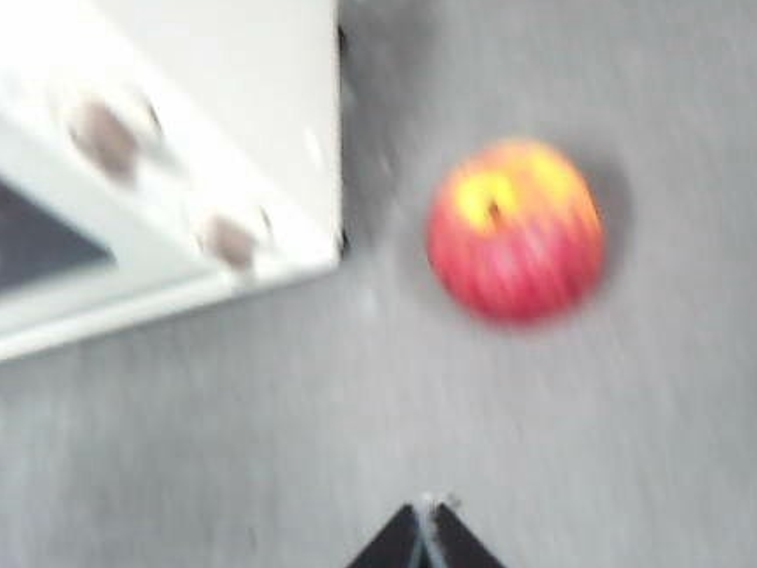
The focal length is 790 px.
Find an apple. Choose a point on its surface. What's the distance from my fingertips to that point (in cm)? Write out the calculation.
Where the fingertips would meet: pixel (426, 523), depth ~ 13.4 cm
Apple: pixel (516, 228), depth ~ 32.1 cm
Ahead = object depth - fingertip depth = 32.1 - 13.4 = 18.7 cm
Right of the fingertips ~ 3.6 cm
Down from the fingertips ~ -8.4 cm
Total distance = sqrt(ahead**2 + right**2 + down**2) = sqrt(18.7**2 + 3.6**2 + (-8.4)**2) = 20.8 cm
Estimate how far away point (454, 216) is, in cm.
33.8
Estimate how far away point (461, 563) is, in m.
0.105
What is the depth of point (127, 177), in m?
0.300
